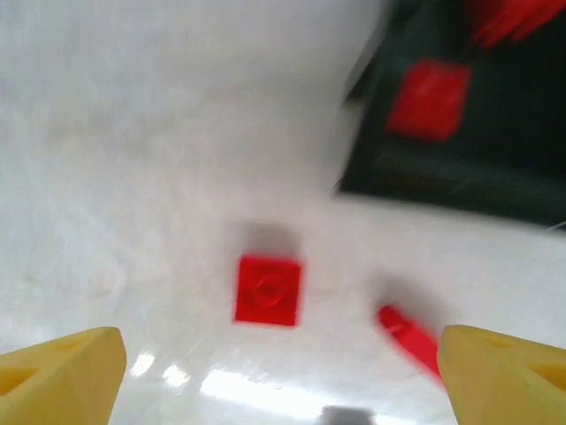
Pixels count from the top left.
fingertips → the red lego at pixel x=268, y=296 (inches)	3
